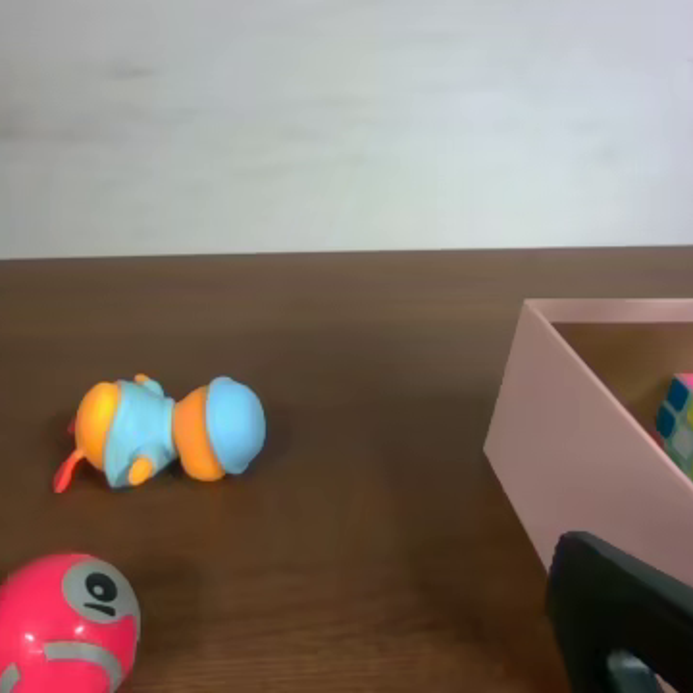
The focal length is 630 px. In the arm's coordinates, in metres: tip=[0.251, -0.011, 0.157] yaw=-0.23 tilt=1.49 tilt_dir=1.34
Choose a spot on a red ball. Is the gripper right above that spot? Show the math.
Red ball: at (60, 616)
Spot straight below the gripper: below the image
Offset right in the image ~ -0.064 m
Offset up in the image ~ 0.071 m
Image right, in the arm's axes = (cos(yaw), sin(yaw)) = (cos(-0.23), sin(-0.23)) = (0.974, -0.228)
Image up, in the arm's axes = (-sin(yaw), cos(yaw)) = (0.228, 0.974)
Move = offset right * image right + offset up * image up = -0.064 * (0.974, -0.228) + 0.071 * (0.228, 0.974) = (-0.046, 0.084) m
Target = tip + move = (0.251, -0.011) + (-0.046, 0.084) = (0.205, 0.073) m
Length of the move = sqrt((-0.046)**2 + 0.084**2) = 0.096 m
Lined up (within 0.02 m)? 0.096 >= 0.02, so no
